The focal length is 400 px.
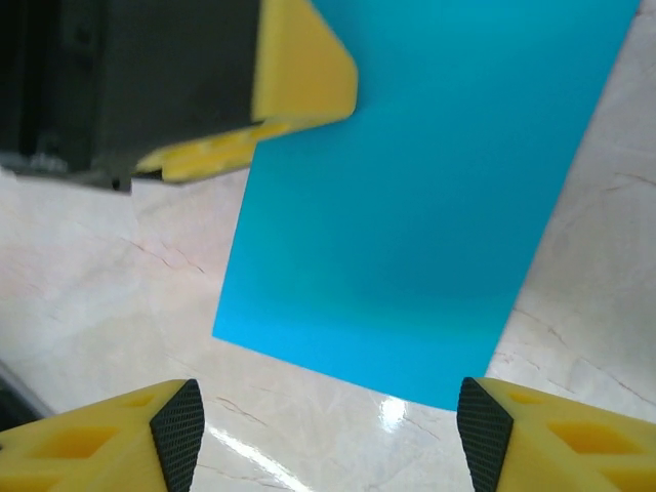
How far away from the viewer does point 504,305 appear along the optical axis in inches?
5.23

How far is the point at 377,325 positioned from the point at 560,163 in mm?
79

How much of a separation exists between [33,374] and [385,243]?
32.1 cm

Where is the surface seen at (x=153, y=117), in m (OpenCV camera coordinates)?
(-0.037, -0.029, 0.088)

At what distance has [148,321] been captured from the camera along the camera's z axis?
0.234 metres

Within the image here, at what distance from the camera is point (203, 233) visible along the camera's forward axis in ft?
0.676

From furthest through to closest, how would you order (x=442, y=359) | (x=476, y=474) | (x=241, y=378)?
(x=241, y=378) → (x=442, y=359) → (x=476, y=474)

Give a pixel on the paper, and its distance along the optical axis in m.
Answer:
(431, 195), 0.133 m

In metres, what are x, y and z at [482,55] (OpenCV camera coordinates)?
(0.050, -0.061, 0.126)

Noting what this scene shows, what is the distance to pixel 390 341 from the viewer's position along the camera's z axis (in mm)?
144

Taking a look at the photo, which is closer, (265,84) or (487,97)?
(265,84)

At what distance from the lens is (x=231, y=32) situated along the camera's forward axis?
8.9 cm

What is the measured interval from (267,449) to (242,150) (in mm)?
147

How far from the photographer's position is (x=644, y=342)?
0.116 metres

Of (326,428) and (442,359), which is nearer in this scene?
(442,359)

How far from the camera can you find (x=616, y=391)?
4.74 inches

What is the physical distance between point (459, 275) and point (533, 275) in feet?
0.076

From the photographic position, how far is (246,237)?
13.8 centimetres
